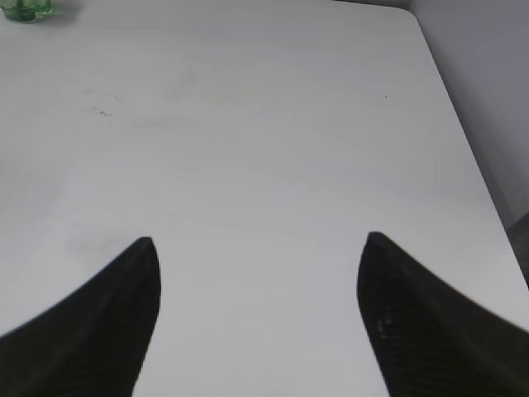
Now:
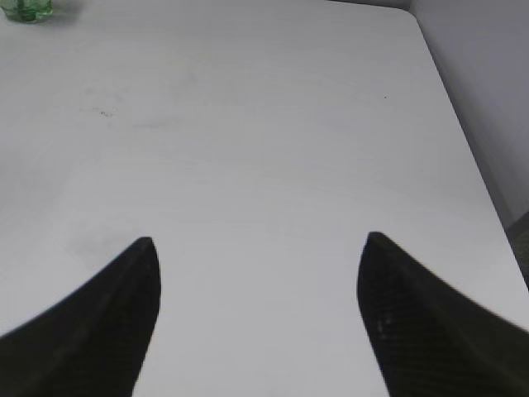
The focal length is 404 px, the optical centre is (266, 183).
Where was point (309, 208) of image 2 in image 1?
[309, 208]
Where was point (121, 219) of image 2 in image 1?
[120, 219]
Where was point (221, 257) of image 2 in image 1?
[220, 257]
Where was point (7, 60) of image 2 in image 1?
[6, 60]
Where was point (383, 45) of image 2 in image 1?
[383, 44]
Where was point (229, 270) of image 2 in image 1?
[228, 271]
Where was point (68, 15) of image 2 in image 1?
[67, 14]
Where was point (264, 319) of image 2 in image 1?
[263, 320]
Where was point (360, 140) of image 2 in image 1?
[360, 139]
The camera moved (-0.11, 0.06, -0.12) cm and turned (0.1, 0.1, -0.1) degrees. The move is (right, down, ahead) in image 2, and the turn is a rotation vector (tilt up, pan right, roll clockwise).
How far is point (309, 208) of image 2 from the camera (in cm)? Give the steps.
Match in image 1: (309, 208)
Lens distortion: small
With the camera's turn undone = (309, 208) rotated by (-0.1, -0.1, 0.1) degrees = (308, 209)
Disparity in x = 308 − 309 = -1 px, too small to triangulate
Depth by eye ≈ 38.3 cm
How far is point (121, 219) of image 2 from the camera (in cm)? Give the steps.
Match in image 1: (120, 219)
Lens distortion: small
With the camera's turn undone = (120, 219) rotated by (-0.1, -0.1, 0.1) degrees = (119, 219)
Disparity in x = 119 − 121 = -2 px, too small to triangulate
Depth by eye ≈ 35.1 cm
